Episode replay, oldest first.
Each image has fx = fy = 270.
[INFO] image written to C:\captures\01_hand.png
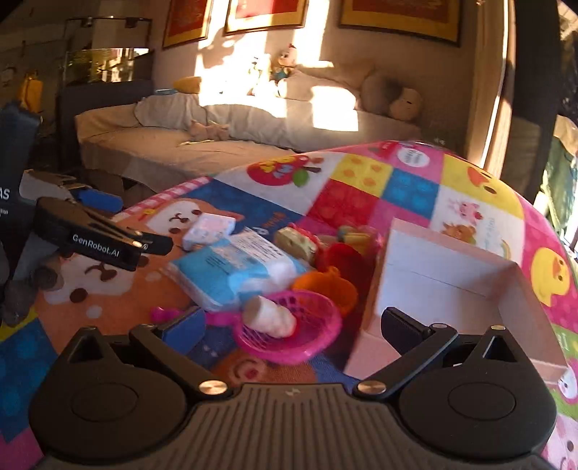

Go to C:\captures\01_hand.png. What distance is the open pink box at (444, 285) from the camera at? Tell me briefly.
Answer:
Roughly 12.2 inches.
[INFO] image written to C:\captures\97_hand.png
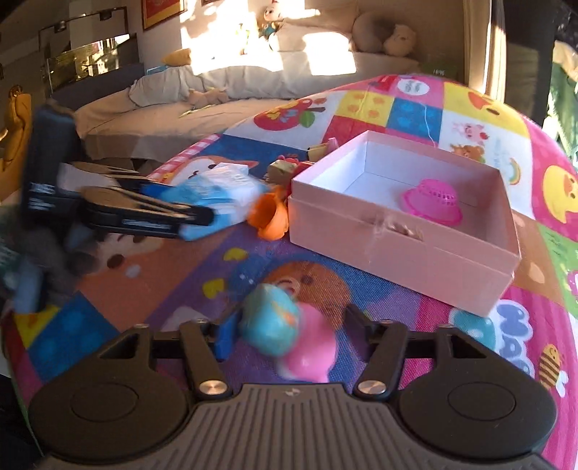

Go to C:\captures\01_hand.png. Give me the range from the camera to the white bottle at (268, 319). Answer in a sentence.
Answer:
Its depth is about 7.5 inches.
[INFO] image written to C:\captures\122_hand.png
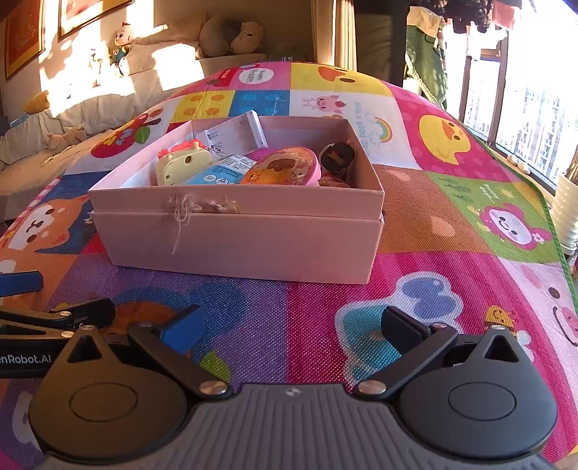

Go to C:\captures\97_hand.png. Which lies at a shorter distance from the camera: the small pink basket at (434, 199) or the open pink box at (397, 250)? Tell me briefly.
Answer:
Looks like the open pink box.
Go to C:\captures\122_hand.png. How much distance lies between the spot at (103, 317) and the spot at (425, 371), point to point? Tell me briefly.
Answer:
6.1 inches
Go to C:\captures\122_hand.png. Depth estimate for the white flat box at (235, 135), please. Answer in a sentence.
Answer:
It's about 11.2 inches away.
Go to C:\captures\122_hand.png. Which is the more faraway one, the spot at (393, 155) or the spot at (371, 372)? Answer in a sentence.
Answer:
The spot at (393, 155) is more distant.
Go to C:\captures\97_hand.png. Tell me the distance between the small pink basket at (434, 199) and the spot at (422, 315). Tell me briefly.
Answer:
About 6.2 inches apart.
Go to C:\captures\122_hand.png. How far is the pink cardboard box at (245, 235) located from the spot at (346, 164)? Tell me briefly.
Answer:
Looks like 4.0 inches.
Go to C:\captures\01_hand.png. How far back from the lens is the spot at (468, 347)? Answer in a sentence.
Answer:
It's about 2.8 inches away.
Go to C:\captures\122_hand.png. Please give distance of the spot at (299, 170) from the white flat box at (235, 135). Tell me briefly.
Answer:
Approximately 6.6 inches.
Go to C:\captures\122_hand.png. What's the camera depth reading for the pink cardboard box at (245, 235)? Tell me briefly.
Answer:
Roughly 6.1 inches from the viewpoint.
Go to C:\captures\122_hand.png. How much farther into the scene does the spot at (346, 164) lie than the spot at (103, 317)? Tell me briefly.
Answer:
Around 3.2 inches, I think.
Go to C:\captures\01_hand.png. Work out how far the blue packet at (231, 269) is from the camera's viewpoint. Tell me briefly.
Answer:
Somewhere near 8.7 inches.
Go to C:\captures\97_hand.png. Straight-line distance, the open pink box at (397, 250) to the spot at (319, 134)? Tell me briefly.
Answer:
Roughly 12.6 inches in a straight line.
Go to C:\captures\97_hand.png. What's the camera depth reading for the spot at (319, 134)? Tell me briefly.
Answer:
Depth: 17.5 inches.
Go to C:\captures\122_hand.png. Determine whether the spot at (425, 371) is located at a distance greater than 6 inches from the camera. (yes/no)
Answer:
no
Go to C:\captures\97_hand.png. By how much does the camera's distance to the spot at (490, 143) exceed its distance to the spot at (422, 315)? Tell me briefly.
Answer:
Around 6.9 inches, I think.
